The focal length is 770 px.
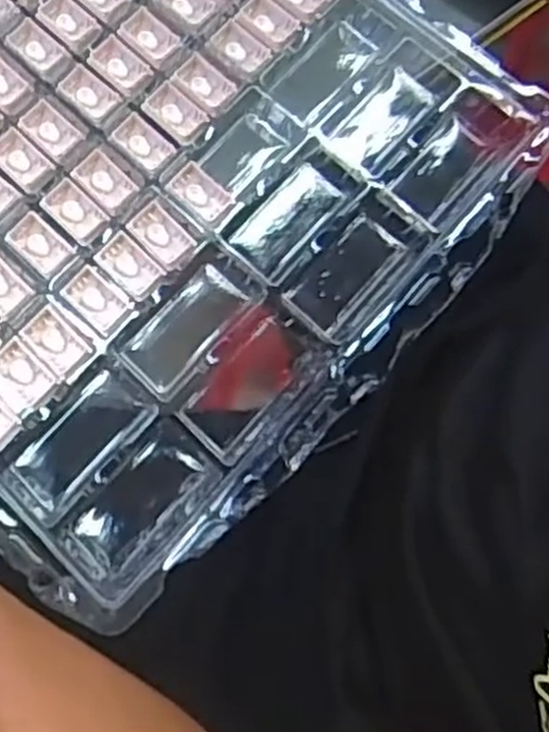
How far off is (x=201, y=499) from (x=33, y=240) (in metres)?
0.156

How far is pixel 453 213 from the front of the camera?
17.14 inches

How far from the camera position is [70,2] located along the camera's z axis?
0.401m

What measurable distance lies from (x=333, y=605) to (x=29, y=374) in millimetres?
214

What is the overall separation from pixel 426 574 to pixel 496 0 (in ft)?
1.052

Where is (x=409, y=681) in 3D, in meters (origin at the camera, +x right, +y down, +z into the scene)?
(0.062, 0.153, 0.462)

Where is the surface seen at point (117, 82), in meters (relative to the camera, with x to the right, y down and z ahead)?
(-0.087, -0.160, 0.410)

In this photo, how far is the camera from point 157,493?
0.402 meters

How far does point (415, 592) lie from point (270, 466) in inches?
4.17

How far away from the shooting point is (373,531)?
482 mm

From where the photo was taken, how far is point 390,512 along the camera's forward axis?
481mm

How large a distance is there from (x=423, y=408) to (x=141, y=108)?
23.9 centimetres

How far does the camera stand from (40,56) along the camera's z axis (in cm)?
40.4

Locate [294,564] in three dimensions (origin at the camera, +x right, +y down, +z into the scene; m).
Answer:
(0.006, 0.108, 0.491)

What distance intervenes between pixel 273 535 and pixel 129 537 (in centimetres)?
12.8

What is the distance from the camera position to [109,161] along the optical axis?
40.1 centimetres

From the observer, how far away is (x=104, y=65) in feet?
1.339

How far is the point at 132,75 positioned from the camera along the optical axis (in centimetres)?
41.2
